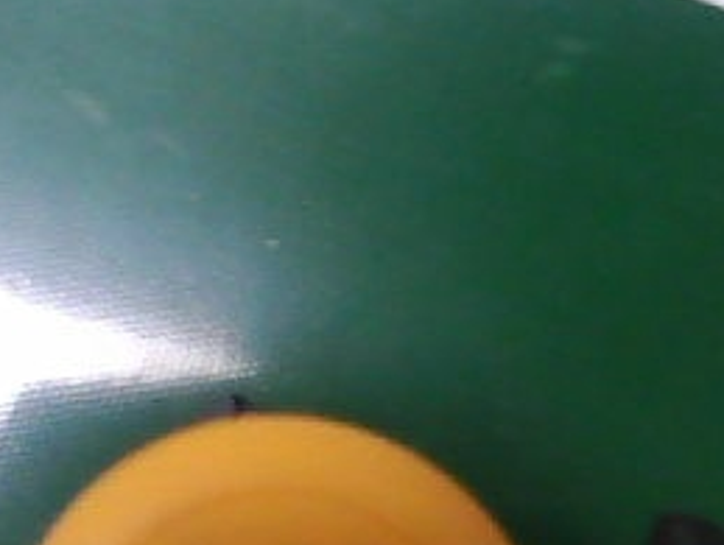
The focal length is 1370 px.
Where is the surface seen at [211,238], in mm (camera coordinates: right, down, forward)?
(-19, -4, 170)

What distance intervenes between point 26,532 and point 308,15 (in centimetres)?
7.3

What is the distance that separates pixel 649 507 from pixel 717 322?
2.5cm

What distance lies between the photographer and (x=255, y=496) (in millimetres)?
118

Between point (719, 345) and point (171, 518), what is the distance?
0.086 meters

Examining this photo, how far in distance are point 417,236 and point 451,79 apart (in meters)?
0.021

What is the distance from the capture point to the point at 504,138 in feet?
0.581

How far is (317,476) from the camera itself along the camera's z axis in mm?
119

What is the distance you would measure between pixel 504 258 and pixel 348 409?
0.027 metres

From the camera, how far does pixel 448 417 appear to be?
6.76 inches

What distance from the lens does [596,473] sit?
17.3 centimetres

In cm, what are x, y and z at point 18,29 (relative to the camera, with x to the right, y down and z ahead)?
(-4.3, -3.1, 17.0)

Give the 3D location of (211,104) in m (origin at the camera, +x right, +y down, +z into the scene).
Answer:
(-0.019, -0.021, 0.172)

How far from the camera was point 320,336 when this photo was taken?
0.171 m

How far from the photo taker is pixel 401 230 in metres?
0.174

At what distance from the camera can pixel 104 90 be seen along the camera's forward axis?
171 mm

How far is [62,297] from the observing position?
0.167 m
